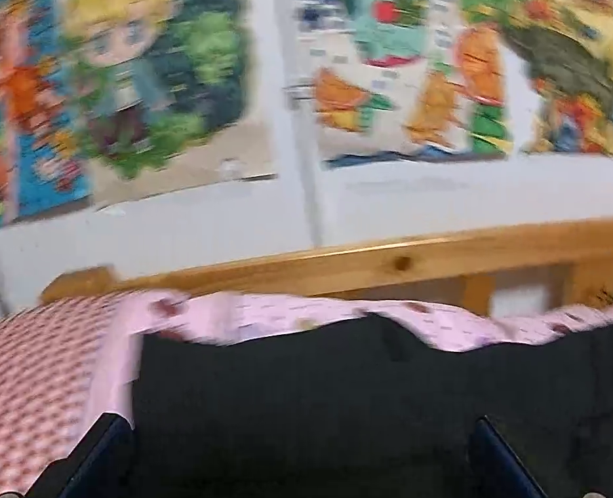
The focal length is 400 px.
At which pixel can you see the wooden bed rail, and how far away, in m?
[438, 257], 0.494 m

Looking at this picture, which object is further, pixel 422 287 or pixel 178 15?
pixel 422 287

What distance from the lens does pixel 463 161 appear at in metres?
0.516

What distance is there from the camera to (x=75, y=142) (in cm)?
48.4

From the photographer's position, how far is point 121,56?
1.471 feet

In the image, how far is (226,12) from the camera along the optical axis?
440mm

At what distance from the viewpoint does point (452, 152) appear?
511mm

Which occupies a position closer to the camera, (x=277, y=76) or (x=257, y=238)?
(x=277, y=76)

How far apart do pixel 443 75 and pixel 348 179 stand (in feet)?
0.633

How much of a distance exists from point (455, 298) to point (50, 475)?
535mm

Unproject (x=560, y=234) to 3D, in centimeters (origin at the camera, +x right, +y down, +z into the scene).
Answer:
(35.2, -3.1, 48.2)

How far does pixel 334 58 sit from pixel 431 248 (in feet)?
0.876

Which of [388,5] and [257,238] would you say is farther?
[257,238]

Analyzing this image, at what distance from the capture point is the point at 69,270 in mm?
552

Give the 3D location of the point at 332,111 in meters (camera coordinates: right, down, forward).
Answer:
(0.032, -0.174, 0.491)

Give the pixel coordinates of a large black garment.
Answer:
(373, 437)

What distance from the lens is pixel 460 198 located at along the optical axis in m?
0.533

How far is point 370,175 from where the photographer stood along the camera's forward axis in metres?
0.522

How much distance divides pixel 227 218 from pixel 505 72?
434 millimetres
